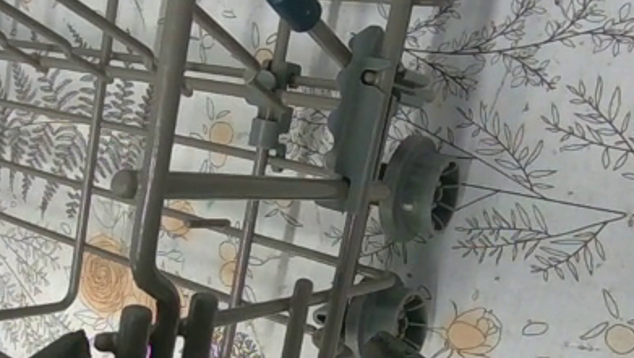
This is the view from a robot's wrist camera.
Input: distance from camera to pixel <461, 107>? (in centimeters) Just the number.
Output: 25.6
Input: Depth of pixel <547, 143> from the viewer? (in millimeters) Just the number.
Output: 242
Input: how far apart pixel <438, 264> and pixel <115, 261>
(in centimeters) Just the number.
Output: 16.0
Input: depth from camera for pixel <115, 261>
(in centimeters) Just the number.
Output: 33.1
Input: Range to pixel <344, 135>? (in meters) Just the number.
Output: 0.186
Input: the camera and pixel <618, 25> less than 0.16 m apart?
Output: no
